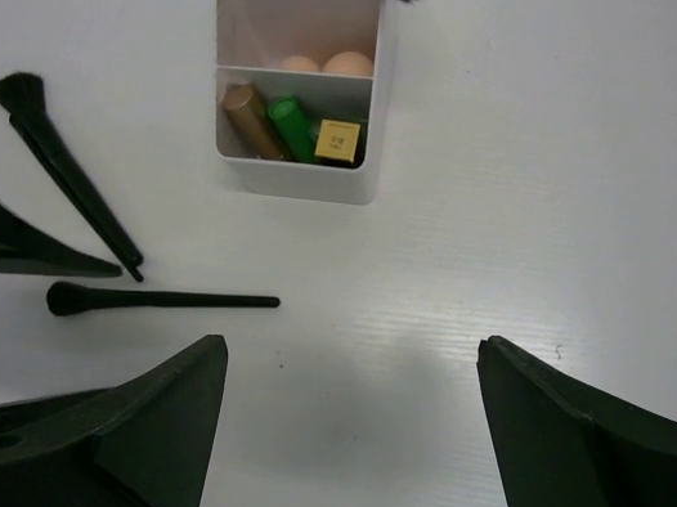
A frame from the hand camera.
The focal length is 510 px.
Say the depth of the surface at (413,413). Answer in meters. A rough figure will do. 0.33 m.
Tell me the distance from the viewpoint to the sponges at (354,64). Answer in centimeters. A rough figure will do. 32 cm.
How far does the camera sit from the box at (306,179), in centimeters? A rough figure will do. 32 cm.
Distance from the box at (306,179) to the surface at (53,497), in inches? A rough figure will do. 11 in.
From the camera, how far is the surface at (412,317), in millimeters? 342 mm.
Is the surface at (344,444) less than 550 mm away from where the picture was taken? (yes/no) Yes.
